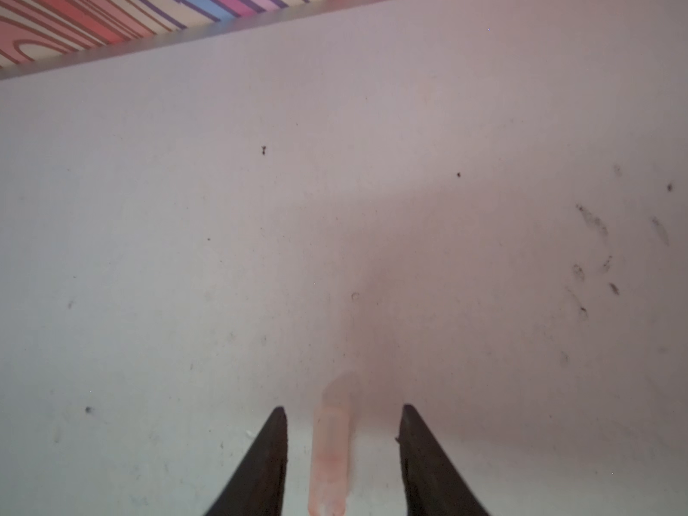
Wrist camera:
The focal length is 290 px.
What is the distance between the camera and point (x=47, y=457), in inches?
5.5 in
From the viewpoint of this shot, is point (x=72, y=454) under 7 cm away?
no
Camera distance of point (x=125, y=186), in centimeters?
17.8 cm
